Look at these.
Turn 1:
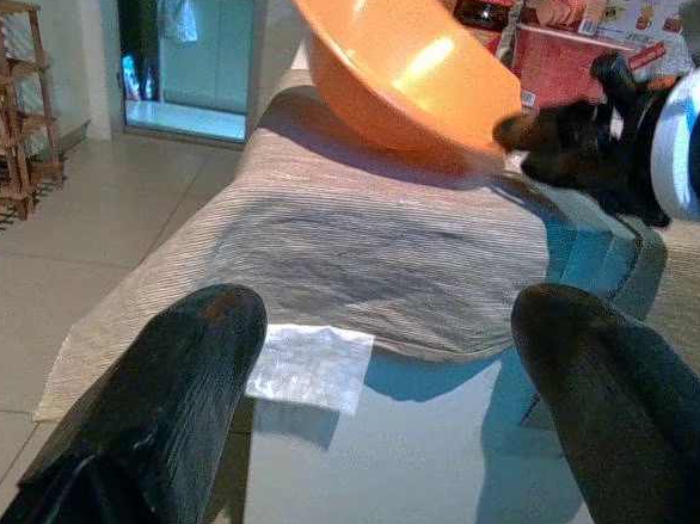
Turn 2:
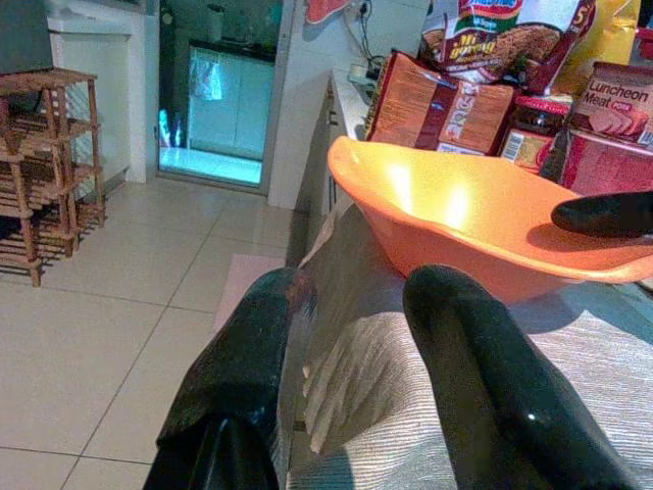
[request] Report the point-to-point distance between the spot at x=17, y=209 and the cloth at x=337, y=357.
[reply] That's roughly 121.2 centimeters.
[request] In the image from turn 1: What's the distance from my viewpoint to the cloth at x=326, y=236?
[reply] Roughly 25.1 centimeters from the viewpoint.
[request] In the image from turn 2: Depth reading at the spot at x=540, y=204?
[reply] 30.6 centimeters.
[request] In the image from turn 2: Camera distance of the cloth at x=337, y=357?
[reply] Maybe 25.5 centimeters.
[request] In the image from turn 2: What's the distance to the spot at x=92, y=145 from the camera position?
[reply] Around 142.6 centimeters.
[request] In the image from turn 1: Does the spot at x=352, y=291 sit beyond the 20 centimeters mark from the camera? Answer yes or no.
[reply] Yes.
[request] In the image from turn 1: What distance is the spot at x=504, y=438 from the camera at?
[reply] Approximately 37.7 centimeters.
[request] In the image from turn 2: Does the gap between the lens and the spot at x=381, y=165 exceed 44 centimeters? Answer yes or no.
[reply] No.
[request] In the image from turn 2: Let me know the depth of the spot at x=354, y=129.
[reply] It's about 65.7 centimeters away.
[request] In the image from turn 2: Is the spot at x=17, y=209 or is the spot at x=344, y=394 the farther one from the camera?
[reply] The spot at x=17, y=209 is deeper.
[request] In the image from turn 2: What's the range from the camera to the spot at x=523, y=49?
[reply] Somewhere near 49.3 centimeters.
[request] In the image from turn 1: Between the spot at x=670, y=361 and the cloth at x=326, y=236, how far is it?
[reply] Straight line: 19.4 centimeters.
